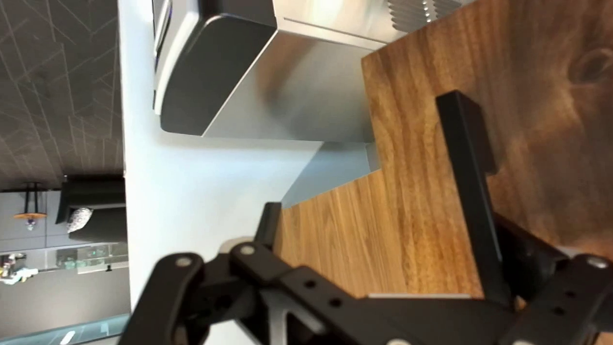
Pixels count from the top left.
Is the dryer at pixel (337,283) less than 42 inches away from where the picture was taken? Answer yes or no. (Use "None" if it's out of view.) None
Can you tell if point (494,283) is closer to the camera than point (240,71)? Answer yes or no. yes
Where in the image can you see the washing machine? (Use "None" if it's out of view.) None
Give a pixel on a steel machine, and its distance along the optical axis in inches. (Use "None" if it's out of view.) (316,91), 23.8 inches
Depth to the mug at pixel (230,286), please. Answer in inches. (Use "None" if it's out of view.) None
